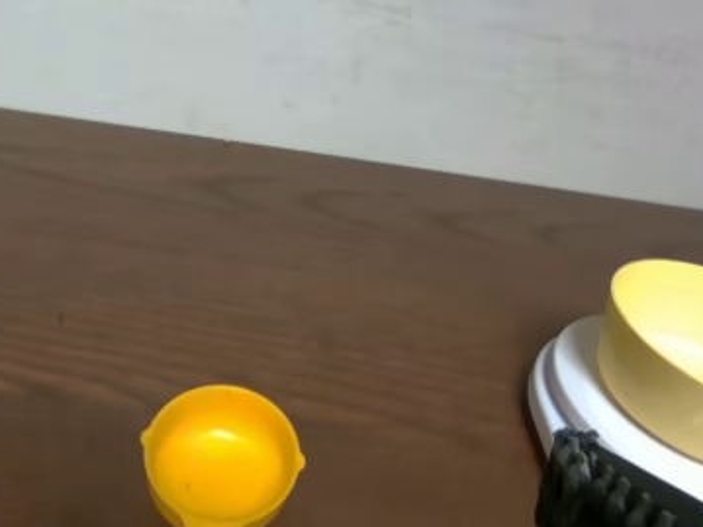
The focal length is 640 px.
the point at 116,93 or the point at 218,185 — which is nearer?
the point at 218,185

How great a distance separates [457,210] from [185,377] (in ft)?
1.049

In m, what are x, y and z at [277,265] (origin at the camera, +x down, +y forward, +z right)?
(0.001, 0.437, -0.053)

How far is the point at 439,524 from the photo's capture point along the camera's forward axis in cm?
29.3

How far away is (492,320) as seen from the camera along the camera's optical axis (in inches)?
17.28

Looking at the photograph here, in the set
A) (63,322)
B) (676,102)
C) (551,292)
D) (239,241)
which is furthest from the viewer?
(676,102)

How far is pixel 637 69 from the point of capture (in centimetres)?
60.5

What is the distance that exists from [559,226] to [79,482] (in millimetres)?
458

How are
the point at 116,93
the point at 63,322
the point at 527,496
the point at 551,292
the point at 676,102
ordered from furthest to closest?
the point at 676,102 > the point at 116,93 > the point at 551,292 > the point at 63,322 > the point at 527,496

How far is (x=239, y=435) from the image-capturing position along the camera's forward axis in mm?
283

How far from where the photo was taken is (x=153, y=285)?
38.9 cm

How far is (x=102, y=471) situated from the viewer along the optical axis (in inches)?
10.62

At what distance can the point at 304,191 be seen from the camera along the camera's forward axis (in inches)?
21.33

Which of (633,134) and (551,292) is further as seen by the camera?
(633,134)

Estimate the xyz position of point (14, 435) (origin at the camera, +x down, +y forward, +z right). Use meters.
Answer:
(0.079, 0.272, -0.154)

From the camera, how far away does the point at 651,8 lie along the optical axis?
0.575 m

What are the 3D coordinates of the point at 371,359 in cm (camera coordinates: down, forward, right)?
(5.6, 37.7, 1.0)

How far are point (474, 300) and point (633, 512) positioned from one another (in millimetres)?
378

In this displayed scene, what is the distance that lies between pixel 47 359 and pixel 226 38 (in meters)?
0.342

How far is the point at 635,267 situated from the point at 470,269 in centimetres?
14.5

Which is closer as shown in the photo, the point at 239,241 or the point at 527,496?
the point at 527,496

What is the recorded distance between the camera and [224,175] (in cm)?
53.6

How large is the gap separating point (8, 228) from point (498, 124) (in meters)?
0.438
